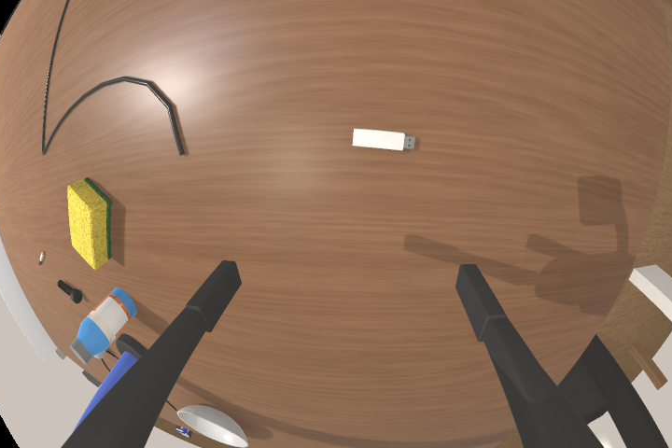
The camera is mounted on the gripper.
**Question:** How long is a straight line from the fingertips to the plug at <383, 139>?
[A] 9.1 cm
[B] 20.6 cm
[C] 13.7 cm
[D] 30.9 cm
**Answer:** A

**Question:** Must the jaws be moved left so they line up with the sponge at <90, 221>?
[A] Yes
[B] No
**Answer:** A

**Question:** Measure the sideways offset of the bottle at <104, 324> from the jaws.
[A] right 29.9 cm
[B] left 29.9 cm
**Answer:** B

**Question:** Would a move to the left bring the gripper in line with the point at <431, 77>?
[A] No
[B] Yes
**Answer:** A

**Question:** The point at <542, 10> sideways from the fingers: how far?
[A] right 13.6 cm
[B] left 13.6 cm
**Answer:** A

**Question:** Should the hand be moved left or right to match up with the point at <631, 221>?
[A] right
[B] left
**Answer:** A

